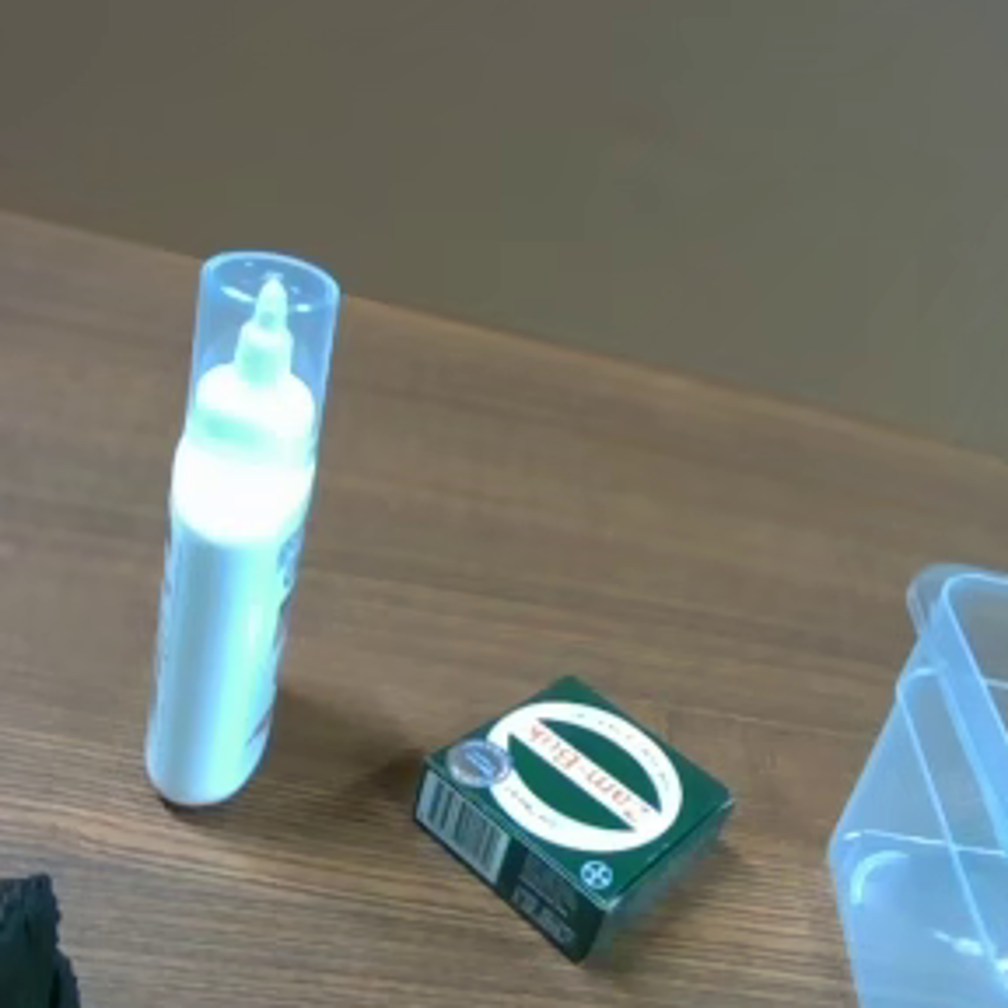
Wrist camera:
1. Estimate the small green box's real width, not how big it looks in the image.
65 millimeters
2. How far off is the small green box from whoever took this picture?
297 millimeters
